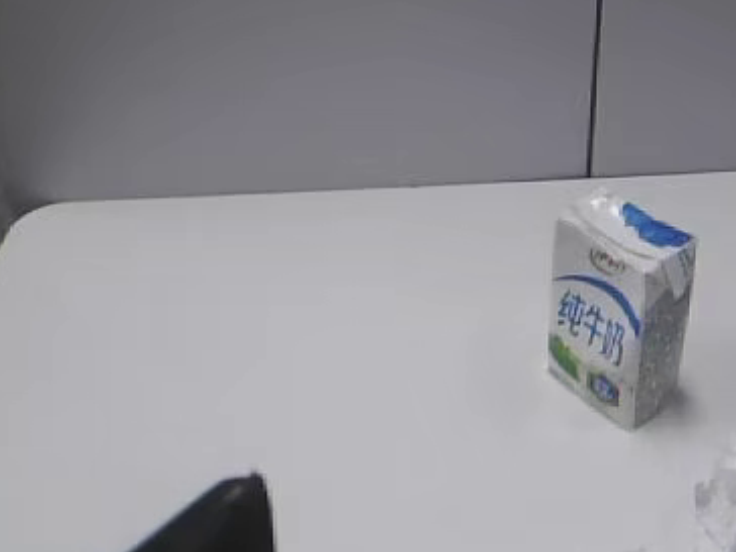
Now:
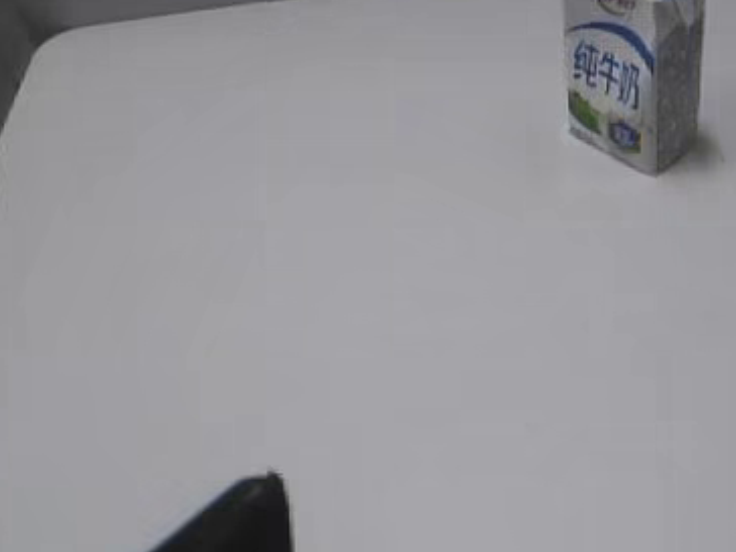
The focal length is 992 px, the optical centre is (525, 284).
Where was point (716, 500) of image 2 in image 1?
out of view
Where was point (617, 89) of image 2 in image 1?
[600, 344]
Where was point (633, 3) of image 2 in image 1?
[624, 267]
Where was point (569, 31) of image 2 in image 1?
[556, 279]
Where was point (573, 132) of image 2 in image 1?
[551, 373]
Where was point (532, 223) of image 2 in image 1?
[502, 473]
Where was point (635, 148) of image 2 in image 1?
[614, 402]
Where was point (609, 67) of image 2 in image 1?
[594, 321]
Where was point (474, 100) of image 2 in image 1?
[454, 324]
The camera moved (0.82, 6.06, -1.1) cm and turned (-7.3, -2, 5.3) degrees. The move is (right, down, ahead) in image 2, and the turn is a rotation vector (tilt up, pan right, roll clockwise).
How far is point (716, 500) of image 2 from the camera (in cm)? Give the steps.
In image 1: out of view, so can't triangulate
Estimated depth ≈ 38.4 cm
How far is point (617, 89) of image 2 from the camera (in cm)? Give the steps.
In image 1: (600, 344)
Lens distortion: small
Without the rotation = (600, 344) rotated by (7.3, 2, -5.3) degrees = (634, 209)
Disparity in y = 209 - 89 = 120 px
Pixels from centre = 209 - 284 = -75 px
Depth = (focal length × move down - pixels from centre × move ahead) / disparity = (992 × 6.06 - (-75) × (-1.1)) / 120 = (6011.52 - 82.5) / 120 = 5929.02 / 120 = 49.4 cm
